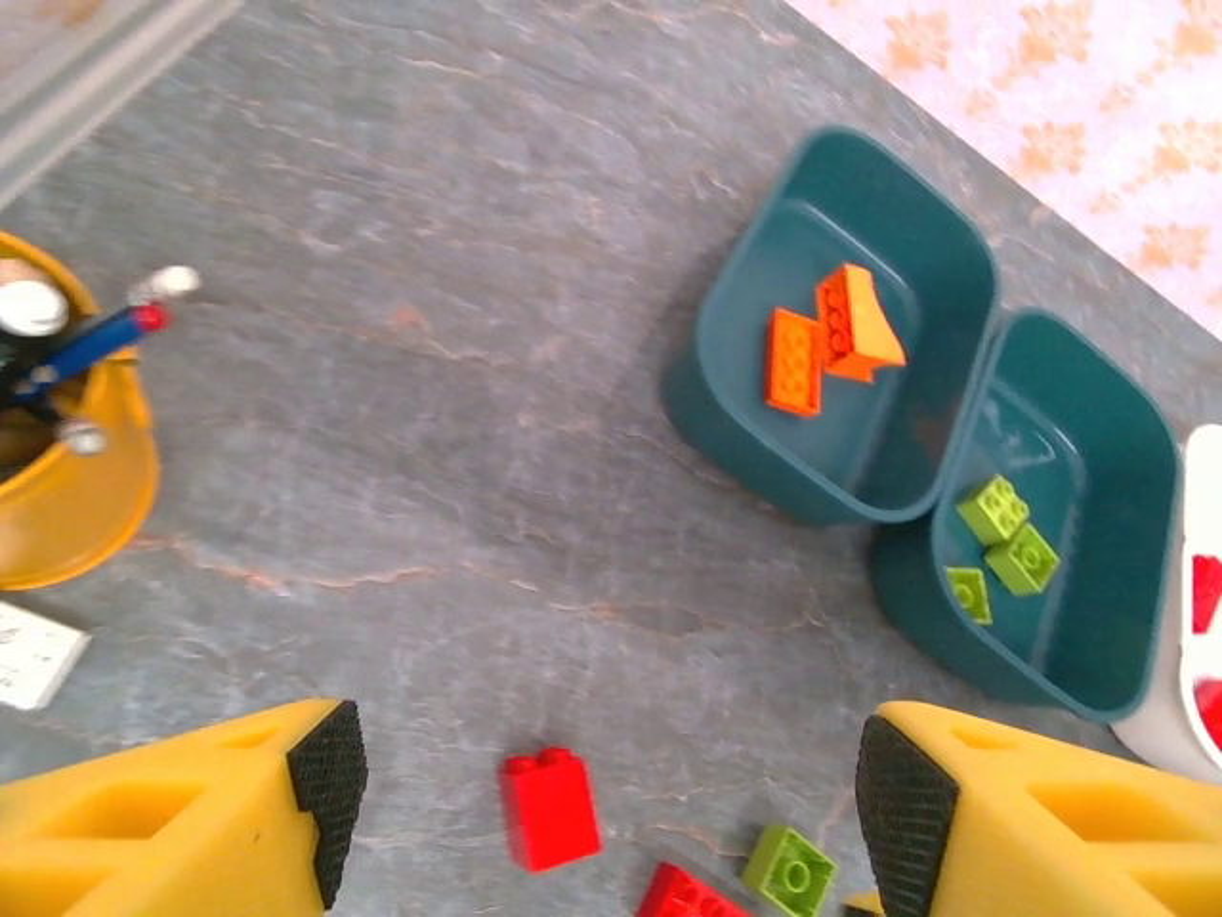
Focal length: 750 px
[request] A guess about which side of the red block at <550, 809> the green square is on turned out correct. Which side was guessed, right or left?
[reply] right
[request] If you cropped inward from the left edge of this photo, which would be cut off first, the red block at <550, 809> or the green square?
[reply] the red block
